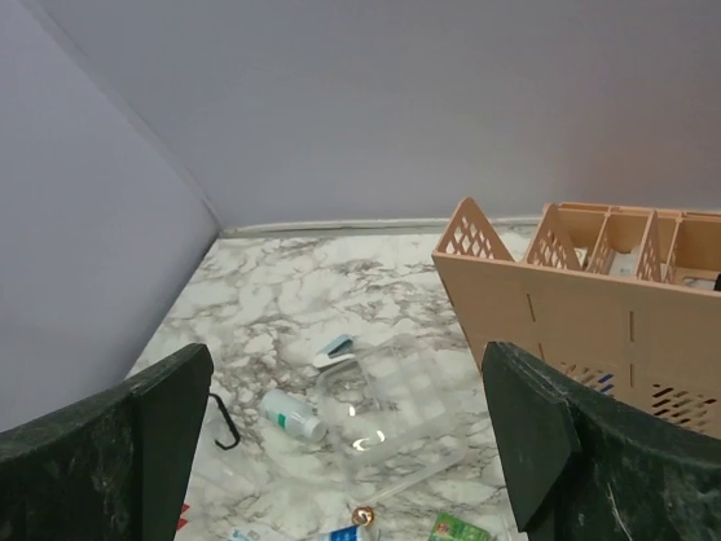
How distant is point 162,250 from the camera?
3.400ft

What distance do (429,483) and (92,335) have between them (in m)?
0.661

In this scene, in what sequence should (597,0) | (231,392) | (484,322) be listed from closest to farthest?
(484,322), (597,0), (231,392)

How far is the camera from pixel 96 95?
91.7 cm

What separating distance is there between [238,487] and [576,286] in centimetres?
53.0

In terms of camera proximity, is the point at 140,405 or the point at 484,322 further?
the point at 484,322

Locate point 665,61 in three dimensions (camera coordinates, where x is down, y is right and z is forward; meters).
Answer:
(-0.239, 0.350, 0.579)

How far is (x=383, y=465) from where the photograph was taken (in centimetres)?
62.6

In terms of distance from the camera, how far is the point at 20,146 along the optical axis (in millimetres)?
810

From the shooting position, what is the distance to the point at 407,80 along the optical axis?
28.19 inches

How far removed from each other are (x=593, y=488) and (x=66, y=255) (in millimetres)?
961

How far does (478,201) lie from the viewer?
0.837 metres

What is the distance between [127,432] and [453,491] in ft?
1.797

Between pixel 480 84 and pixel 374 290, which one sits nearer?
pixel 480 84

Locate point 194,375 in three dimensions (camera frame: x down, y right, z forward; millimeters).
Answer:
(28, -43, 133)

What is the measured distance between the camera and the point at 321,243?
0.971 m

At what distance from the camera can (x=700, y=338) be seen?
0.356m

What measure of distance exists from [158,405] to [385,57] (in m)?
0.676

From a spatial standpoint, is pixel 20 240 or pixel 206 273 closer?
pixel 20 240

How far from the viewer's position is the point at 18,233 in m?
0.808

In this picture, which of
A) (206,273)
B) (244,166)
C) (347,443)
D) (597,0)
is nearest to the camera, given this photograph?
(597,0)

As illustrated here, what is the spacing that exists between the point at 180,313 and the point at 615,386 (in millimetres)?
794

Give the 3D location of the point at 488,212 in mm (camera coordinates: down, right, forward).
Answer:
(-95, 214, 849)
